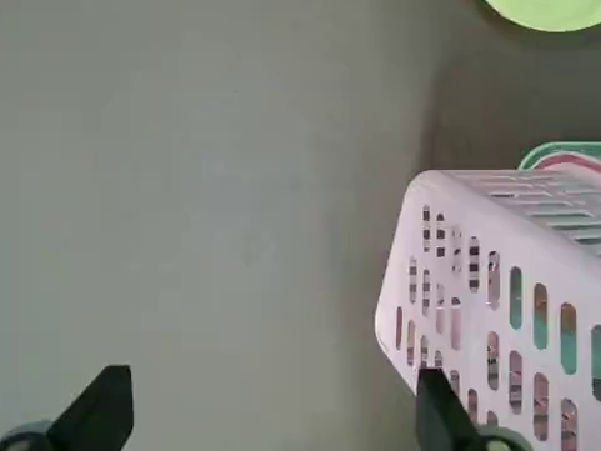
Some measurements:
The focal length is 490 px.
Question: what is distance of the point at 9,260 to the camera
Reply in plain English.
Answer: About 57.1 cm.

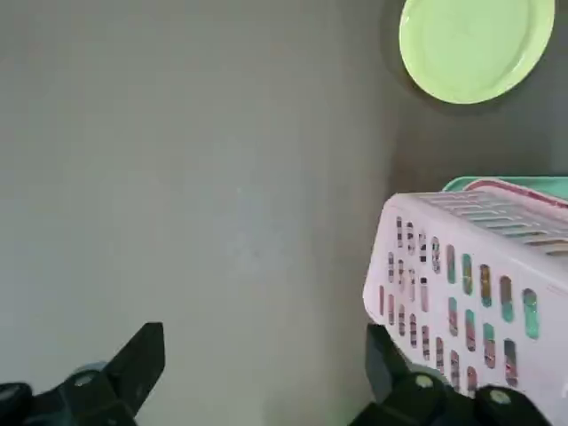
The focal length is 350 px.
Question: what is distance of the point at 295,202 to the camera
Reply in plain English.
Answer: About 53.7 cm.

